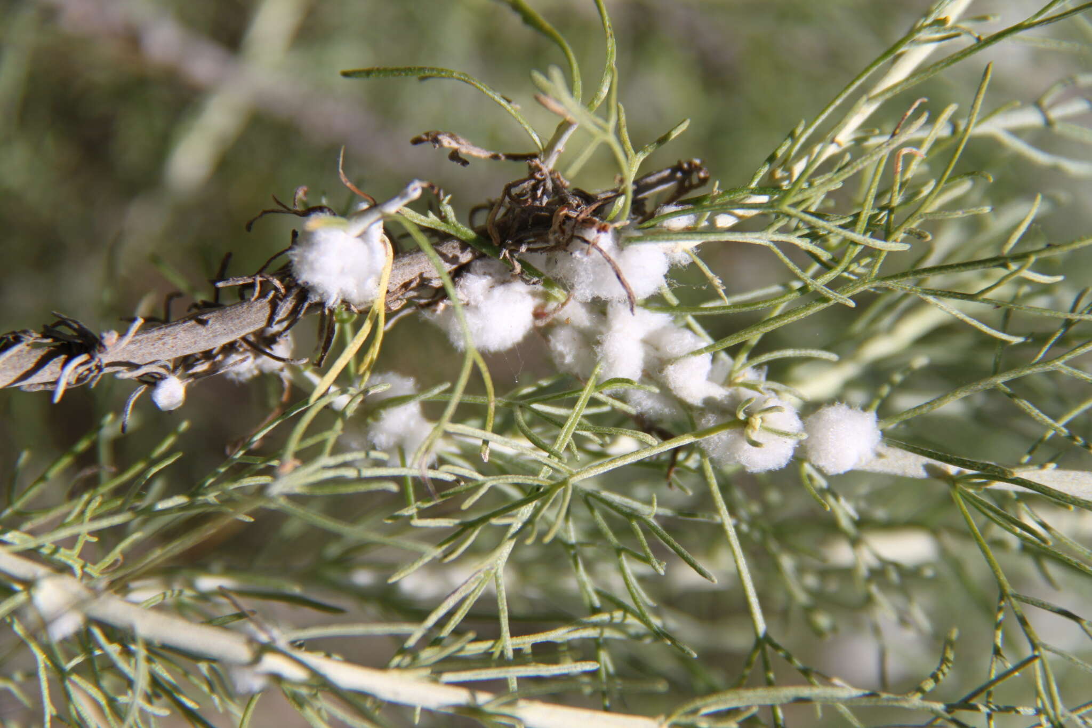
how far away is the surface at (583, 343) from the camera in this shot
about 7.7 cm

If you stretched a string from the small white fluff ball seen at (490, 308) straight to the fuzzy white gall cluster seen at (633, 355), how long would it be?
about 1.4 cm

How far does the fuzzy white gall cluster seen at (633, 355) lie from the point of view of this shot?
about 7.5 cm

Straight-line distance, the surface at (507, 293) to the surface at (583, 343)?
about 1.0 cm

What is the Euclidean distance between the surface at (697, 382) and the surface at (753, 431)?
about 0.7 cm

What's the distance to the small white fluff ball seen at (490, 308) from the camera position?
about 7.2 cm

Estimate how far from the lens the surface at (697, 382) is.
about 7.5 cm

